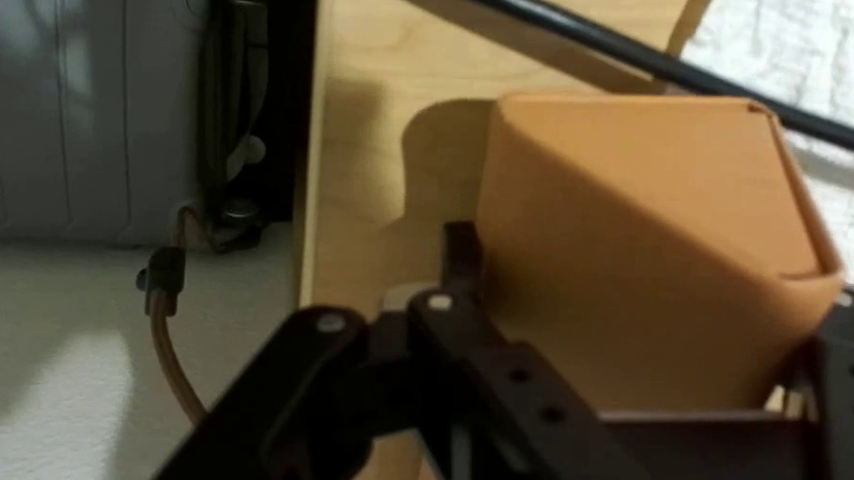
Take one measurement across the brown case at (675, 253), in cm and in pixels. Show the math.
Real size ~ 6.8 cm
Opposite edges: (484, 253), (838, 253)
Size in pixels = 838 - 484 = 354 px
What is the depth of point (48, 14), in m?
0.65
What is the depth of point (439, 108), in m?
0.17
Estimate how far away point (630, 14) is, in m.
0.17
